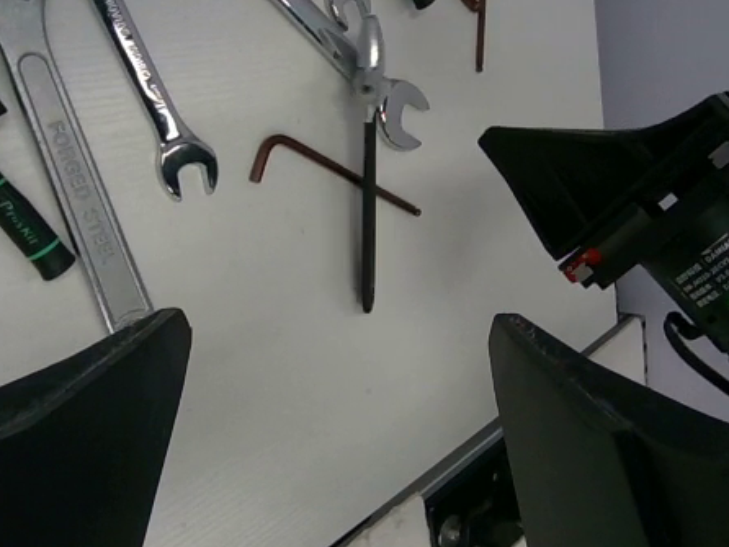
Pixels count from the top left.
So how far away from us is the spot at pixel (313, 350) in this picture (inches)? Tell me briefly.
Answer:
In camera coordinates, the spot at pixel (313, 350) has a depth of 16.4 in.
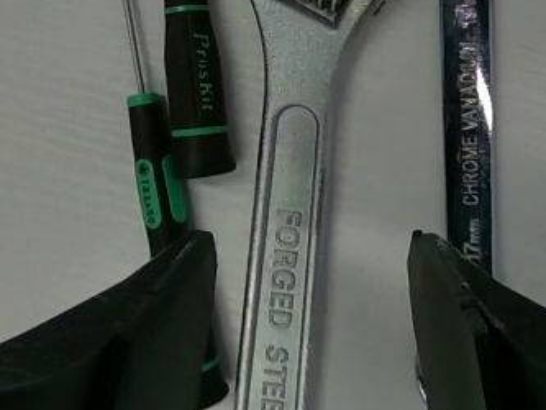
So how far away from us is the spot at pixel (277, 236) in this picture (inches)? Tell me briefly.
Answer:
In camera coordinates, the spot at pixel (277, 236) has a depth of 7.9 in.
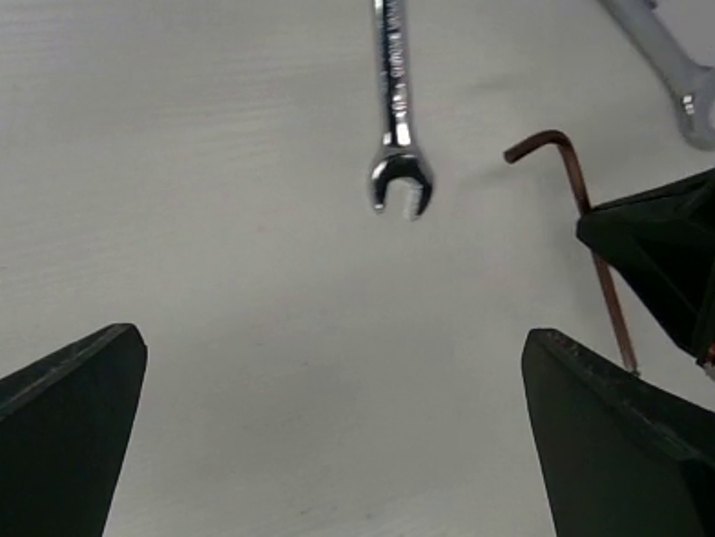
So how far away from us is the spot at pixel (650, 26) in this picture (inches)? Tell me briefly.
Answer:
In camera coordinates, the spot at pixel (650, 26) has a depth of 15.6 in.
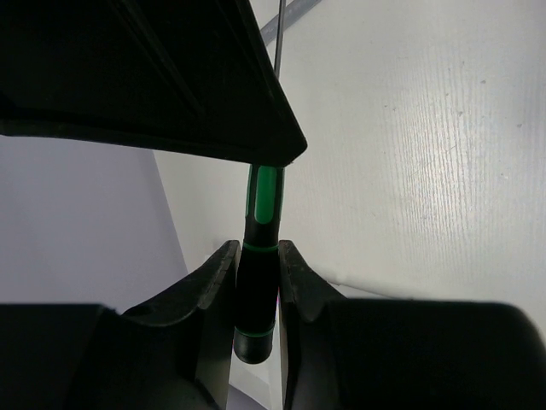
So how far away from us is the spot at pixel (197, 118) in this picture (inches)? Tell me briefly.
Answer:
In camera coordinates, the spot at pixel (197, 118) has a depth of 3.4 in.
